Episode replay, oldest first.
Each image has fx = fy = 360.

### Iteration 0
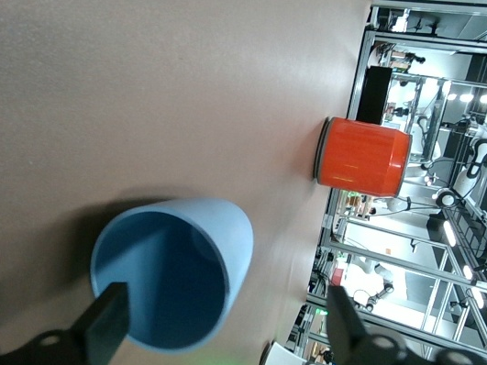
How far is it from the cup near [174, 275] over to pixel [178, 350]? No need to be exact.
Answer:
70 millimeters.
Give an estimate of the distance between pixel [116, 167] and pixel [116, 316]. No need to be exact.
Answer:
83 millimeters.

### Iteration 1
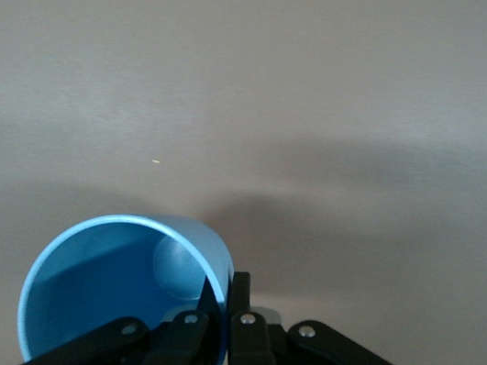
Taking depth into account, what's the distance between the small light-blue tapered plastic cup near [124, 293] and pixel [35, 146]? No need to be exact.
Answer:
148 millimeters.
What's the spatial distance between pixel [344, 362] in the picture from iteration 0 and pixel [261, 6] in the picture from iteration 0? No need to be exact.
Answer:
314 millimeters.
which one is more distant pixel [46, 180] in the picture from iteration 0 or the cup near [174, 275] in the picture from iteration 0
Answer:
The cup near [174, 275] in the picture from iteration 0.
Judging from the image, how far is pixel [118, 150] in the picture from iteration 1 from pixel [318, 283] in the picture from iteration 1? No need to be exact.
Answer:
184 millimeters.
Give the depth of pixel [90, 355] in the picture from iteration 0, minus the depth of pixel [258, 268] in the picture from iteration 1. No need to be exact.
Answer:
-158 millimeters.
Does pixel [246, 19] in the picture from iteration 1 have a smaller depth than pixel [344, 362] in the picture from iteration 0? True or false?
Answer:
False.
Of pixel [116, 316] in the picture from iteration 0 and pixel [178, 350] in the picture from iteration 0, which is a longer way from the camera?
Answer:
Pixel [178, 350] in the picture from iteration 0.
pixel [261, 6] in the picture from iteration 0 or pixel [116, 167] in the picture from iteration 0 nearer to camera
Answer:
Pixel [116, 167] in the picture from iteration 0.
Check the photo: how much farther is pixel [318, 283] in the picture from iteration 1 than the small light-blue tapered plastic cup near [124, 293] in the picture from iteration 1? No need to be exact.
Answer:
94 millimeters.
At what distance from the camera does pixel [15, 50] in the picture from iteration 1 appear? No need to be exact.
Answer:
255 millimeters.
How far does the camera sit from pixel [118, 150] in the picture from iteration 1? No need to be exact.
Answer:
265 millimeters.
